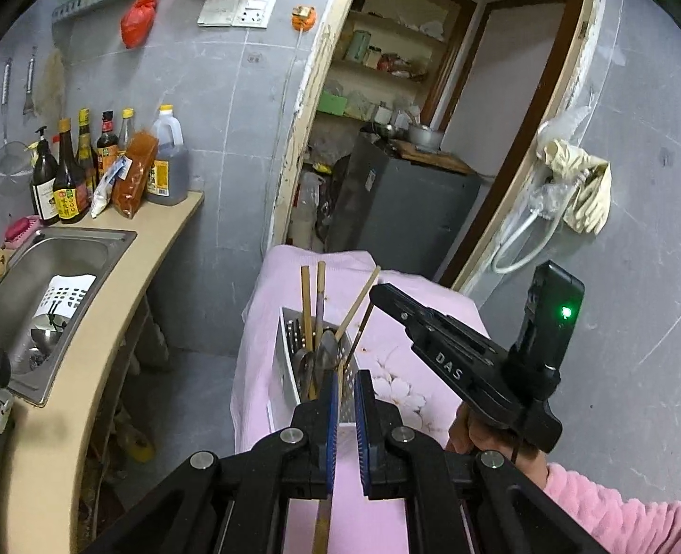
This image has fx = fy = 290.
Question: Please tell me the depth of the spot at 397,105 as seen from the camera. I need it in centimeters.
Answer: 175.3 centimeters.

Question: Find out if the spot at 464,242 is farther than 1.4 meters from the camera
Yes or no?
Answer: No.

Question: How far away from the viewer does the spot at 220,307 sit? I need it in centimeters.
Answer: 99.3 centimeters.

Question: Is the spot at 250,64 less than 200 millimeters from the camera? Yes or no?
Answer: No.

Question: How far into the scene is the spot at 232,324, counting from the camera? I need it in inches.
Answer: 41.6 inches.

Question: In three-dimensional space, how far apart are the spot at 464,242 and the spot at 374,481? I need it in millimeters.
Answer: 1115 millimeters.

